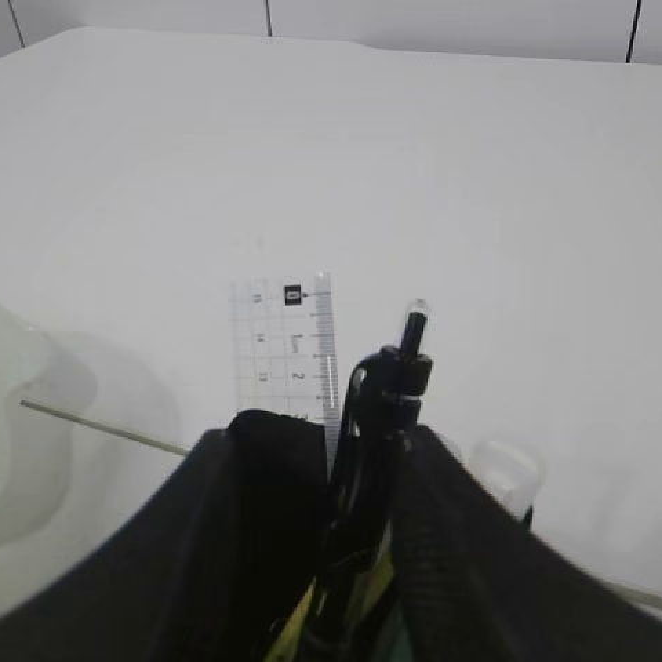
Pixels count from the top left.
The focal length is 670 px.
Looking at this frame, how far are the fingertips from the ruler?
0.047 m
